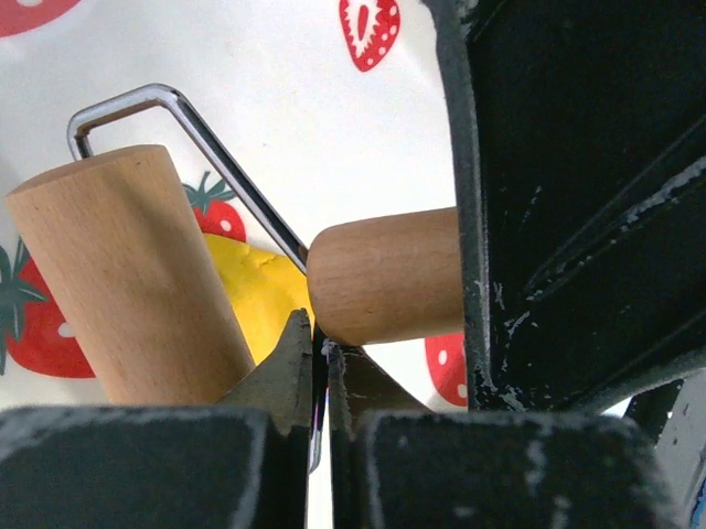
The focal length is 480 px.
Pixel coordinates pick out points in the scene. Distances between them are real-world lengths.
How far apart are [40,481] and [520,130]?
2.61 inches

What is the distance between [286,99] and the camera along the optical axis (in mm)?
189

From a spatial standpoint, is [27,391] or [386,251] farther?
[27,391]

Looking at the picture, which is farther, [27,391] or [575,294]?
[27,391]

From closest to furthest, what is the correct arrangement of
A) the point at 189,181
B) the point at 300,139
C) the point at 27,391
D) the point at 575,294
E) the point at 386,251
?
1. the point at 575,294
2. the point at 386,251
3. the point at 27,391
4. the point at 189,181
5. the point at 300,139

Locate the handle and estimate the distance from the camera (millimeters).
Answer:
(388, 276), 99 millimeters

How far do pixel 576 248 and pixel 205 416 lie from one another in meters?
0.060

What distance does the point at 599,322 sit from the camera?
3.02 inches

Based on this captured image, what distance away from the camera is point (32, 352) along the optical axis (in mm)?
140

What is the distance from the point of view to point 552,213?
0.235 feet

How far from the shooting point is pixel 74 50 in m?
0.151

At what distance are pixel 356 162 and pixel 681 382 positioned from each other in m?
0.272

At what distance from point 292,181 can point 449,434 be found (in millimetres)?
164

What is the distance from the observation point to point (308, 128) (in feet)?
0.634

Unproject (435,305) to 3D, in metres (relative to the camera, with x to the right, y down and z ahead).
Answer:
(0.017, 0.009, 0.101)

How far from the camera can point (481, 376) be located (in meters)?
0.089

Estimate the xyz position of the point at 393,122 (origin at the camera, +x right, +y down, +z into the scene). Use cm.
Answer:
(1.8, -6.4, 21.4)

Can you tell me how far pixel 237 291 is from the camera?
0.163 m

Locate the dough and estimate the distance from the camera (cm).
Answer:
(260,292), 16.7 cm
